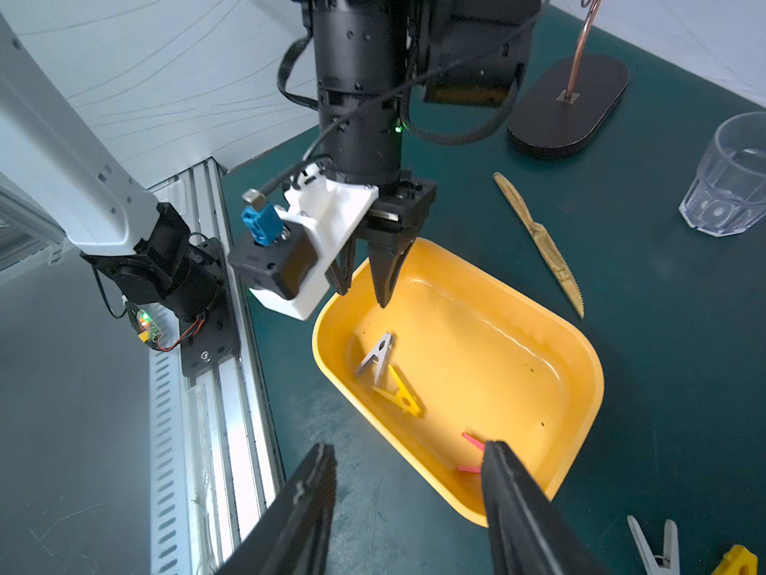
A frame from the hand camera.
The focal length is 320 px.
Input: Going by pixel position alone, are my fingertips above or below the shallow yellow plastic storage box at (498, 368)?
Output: below
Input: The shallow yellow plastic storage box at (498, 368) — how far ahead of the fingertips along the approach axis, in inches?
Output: 8.1 inches
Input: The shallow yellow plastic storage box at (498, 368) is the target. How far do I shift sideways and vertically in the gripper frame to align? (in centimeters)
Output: right 10.2 centimeters / down 13.8 centimeters
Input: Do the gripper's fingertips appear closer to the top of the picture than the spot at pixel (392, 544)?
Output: yes
